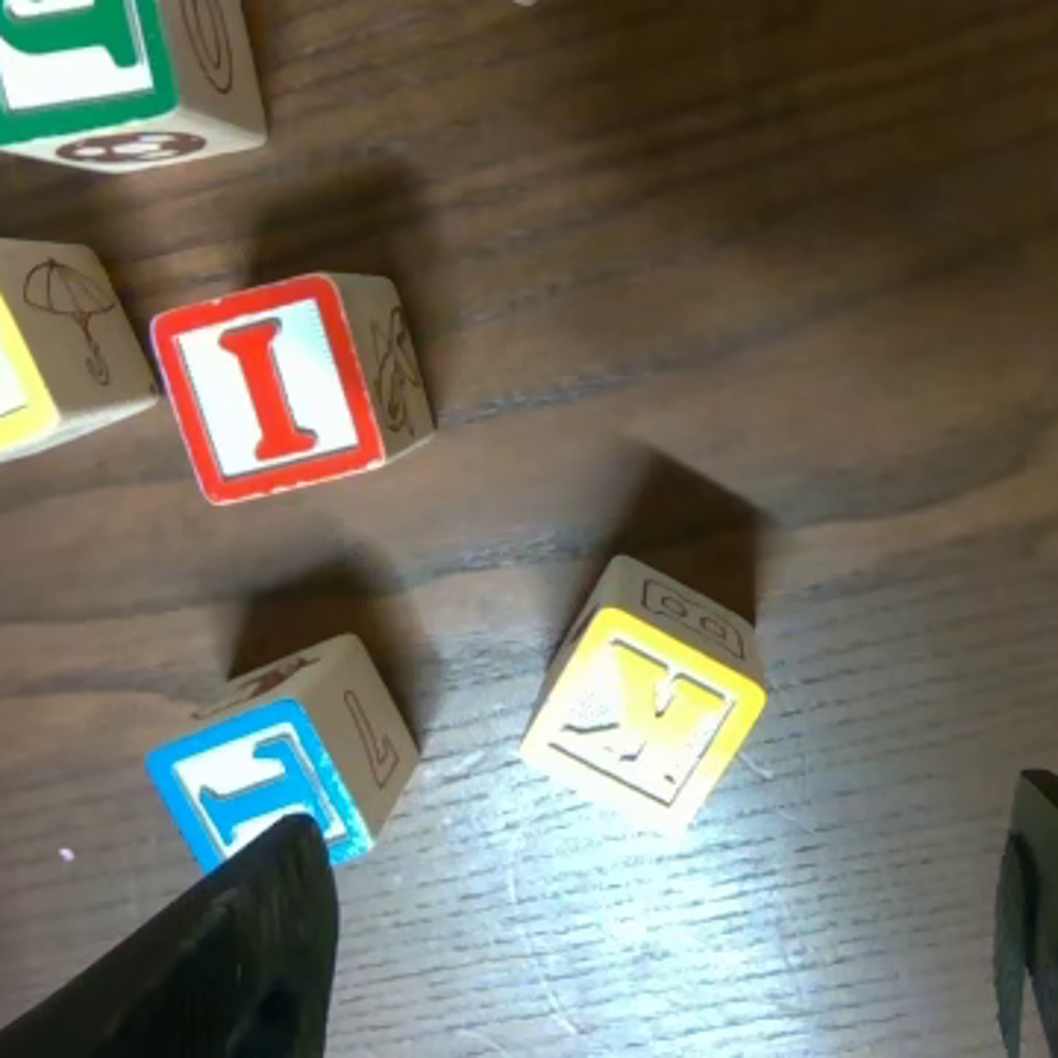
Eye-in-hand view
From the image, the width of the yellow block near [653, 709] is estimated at 3.0 cm.
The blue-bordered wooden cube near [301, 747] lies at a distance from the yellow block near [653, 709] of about 5.8 cm.
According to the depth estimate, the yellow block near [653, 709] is 15.1 cm from the camera.
